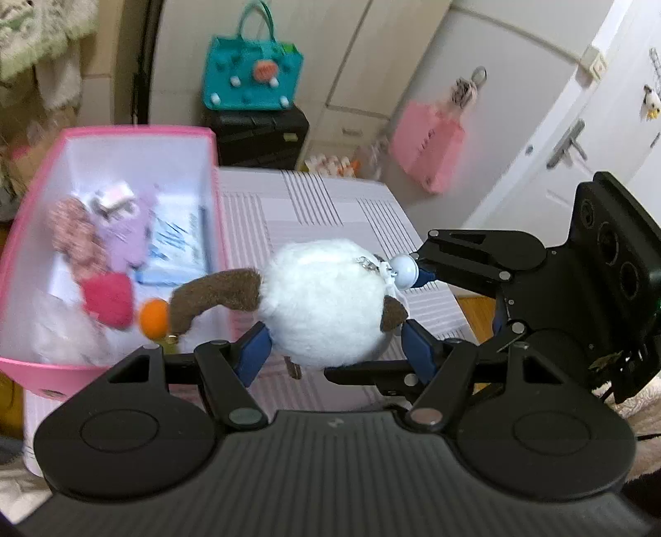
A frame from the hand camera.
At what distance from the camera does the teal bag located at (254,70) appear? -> The teal bag located at (254,70) sits about 75.4 centimeters away.
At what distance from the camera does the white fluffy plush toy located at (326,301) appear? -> The white fluffy plush toy located at (326,301) sits about 14.0 centimeters away.
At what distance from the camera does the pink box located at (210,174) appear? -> The pink box located at (210,174) sits about 31.1 centimeters away.
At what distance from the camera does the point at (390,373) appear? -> The point at (390,373) sits about 14.3 centimeters away.
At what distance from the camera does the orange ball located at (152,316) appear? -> The orange ball located at (152,316) sits about 24.4 centimeters away.
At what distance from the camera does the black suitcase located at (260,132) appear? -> The black suitcase located at (260,132) sits about 91.0 centimeters away.
